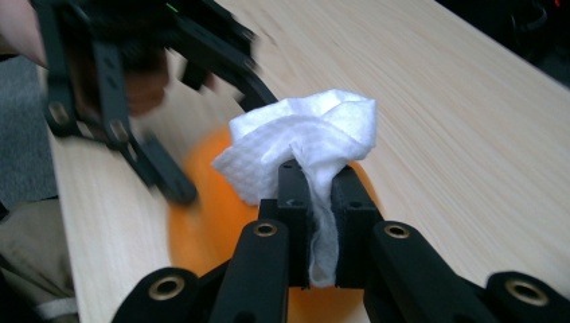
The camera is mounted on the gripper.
The distance of the point at <428, 222> from the white wipe at <303, 139> is about 21.3 centimeters.
The distance from the camera to the white wipe at <303, 139> is 9.0 centimeters.
As the crow flies, the point at <81, 159> to the point at <312, 51> is 28.9 centimeters.
